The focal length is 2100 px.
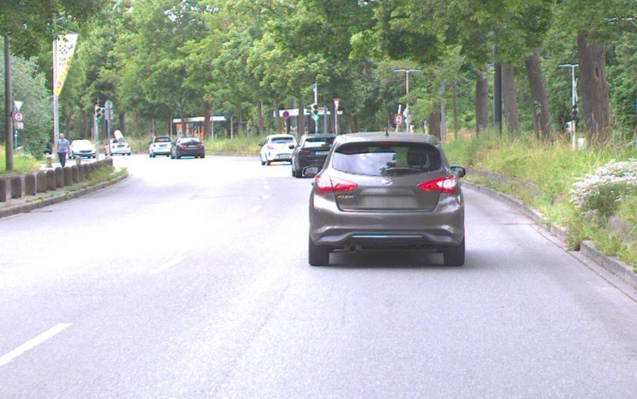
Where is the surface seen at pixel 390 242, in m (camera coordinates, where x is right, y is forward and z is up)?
(0.77, 22.48, -0.46)

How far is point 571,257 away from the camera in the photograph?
26049 mm

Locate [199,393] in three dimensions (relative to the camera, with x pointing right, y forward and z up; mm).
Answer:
(-704, 12518, -1140)

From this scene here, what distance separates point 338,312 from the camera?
1806 centimetres

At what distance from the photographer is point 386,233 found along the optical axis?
2245 cm

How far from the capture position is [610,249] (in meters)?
24.7

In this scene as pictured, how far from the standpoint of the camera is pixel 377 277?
22169 mm

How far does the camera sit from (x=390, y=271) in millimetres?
23089

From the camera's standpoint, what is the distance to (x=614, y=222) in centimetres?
2777

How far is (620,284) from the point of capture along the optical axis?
21507 millimetres

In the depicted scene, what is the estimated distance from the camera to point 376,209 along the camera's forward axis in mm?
22587

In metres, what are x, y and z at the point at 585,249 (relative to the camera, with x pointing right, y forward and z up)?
(3.42, 26.74, -0.63)
